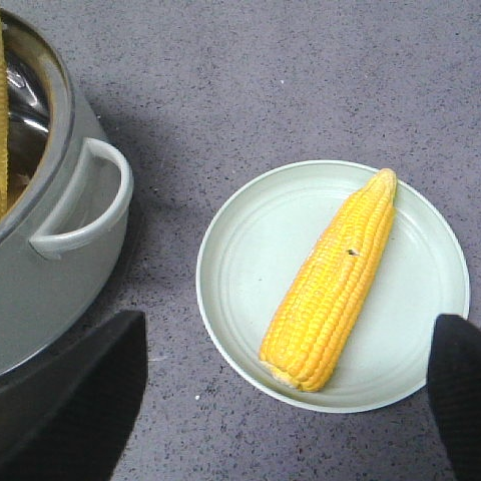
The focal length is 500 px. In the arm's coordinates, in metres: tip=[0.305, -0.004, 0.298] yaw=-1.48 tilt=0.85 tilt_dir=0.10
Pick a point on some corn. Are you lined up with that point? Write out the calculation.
Corn: pixel (316, 316)
Where the gripper would land if it went straight down: (287, 434)
Error right in the picture ~ 0.016 m
Error up in the picture ~ 0.066 m
Picture right, in the arm's axes = (cos(yaw), sin(yaw)) = (cos(-1.48), sin(-1.48)) = (0.091, -0.996)
Picture up, in the arm's axes = (-sin(yaw), cos(yaw)) = (0.996, 0.091)
Move = error right * picture right + error up * picture up = 0.016 * (0.091, -0.996) + 0.066 * (0.996, 0.091) = (0.067, -0.010) m
Target = tip + move = (0.305, -0.004) + (0.067, -0.010) = (0.372, -0.014) m
Length of the move = sqrt(0.067**2 + (-0.010)**2) = 0.068 m
Lined up (within 0.02 m)? 0.068 >= 0.02, so no
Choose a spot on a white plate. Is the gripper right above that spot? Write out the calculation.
White plate: pixel (263, 234)
Where the gripper would land if it went straight down: (287, 434)
Error right in the picture ~ -0.022 m
Error up in the picture ~ 0.144 m
Picture right, in the arm's axes = (cos(yaw), sin(yaw)) = (cos(-1.48), sin(-1.48)) = (0.091, -0.996)
Picture up, in the arm's axes = (-sin(yaw), cos(yaw)) = (0.996, 0.091)
Move = error right * picture right + error up * picture up = -0.022 * (0.091, -0.996) + 0.144 * (0.996, 0.091) = (0.141, 0.035) m
Target = tip + move = (0.305, -0.004) + (0.141, 0.035) = (0.446, 0.031) m
Length of the move = sqrt(0.141**2 + 0.035**2) = 0.145 m
Lined up (within 0.02 m)? 0.145 >= 0.02, so no
